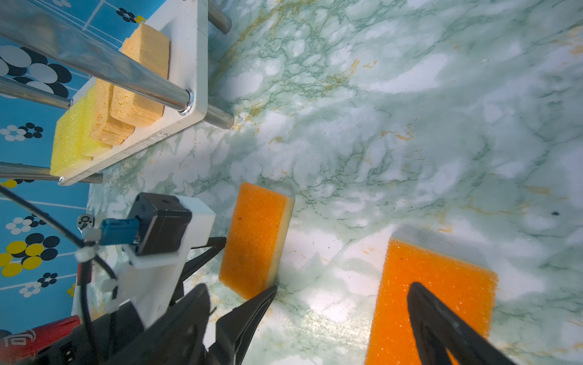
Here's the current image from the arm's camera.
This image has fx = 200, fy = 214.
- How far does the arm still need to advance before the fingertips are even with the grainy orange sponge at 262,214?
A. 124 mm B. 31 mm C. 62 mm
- A
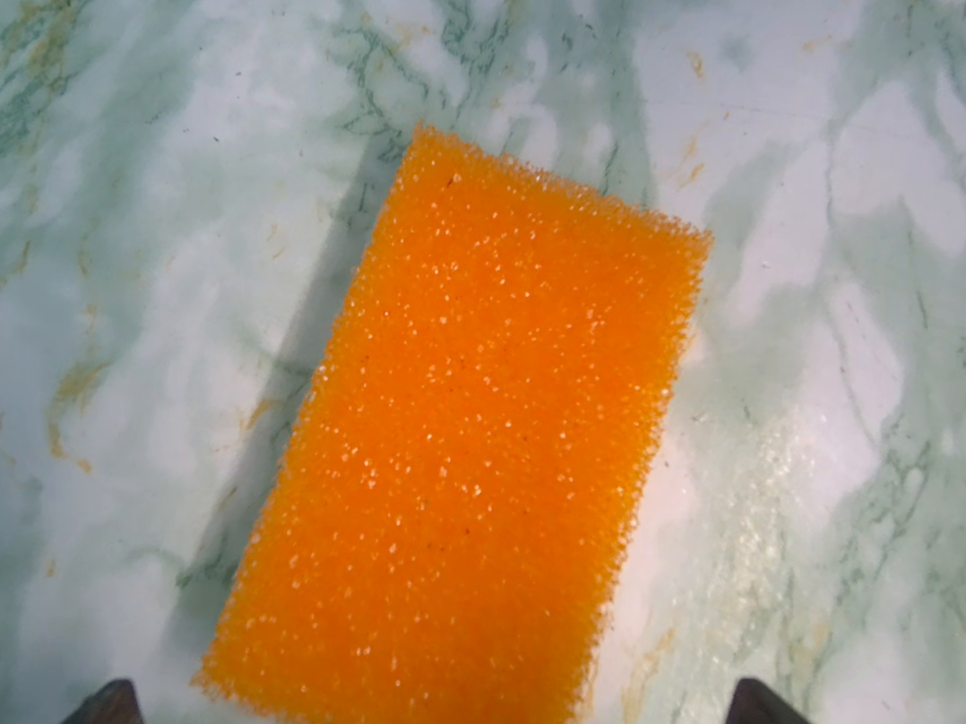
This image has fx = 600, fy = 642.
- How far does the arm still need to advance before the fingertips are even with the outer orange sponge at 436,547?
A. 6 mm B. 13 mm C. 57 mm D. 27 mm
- D
